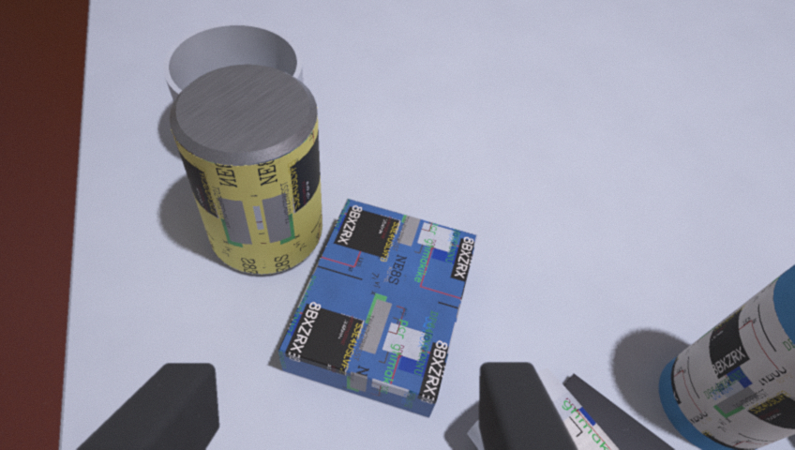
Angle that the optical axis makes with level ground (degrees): 54
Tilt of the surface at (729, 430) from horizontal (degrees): 90
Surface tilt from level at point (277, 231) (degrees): 90
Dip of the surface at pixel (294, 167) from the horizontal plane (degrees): 90
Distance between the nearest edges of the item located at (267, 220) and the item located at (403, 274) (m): 0.01
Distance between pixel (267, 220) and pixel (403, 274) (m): 0.08
